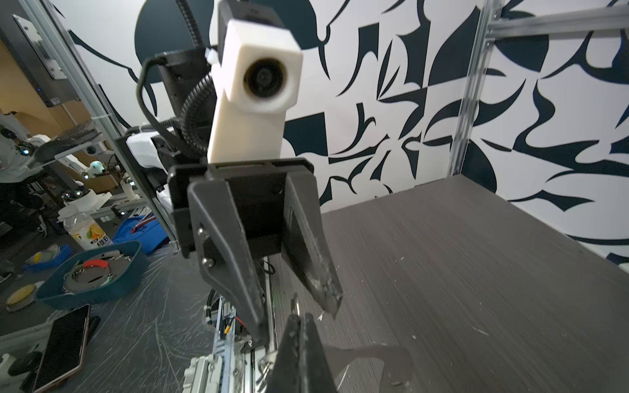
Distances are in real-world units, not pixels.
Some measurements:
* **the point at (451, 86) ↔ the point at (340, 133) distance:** 37.4 cm
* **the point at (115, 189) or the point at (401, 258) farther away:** the point at (115, 189)
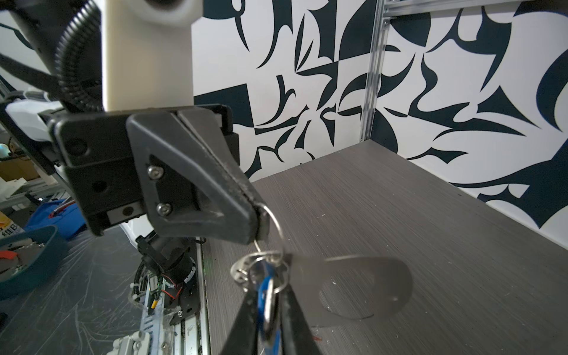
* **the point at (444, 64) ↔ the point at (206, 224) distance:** 73.5 cm
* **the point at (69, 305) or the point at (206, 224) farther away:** the point at (69, 305)
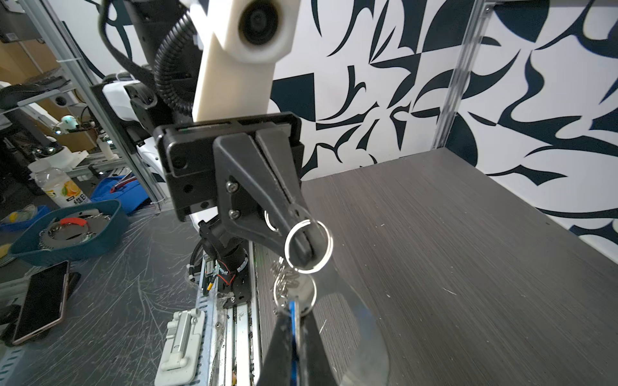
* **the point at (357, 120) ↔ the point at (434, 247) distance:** 43.1 cm
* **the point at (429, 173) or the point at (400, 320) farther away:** the point at (429, 173)
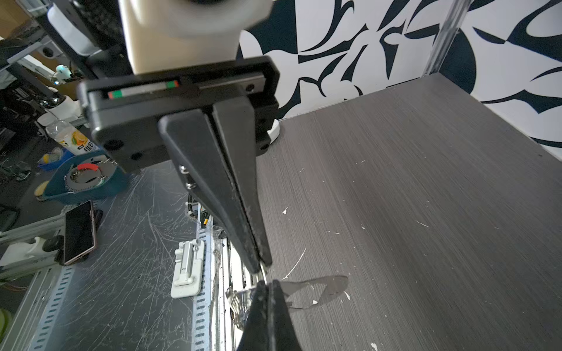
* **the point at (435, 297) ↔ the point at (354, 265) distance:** 13.4 cm
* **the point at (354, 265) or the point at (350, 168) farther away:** the point at (350, 168)
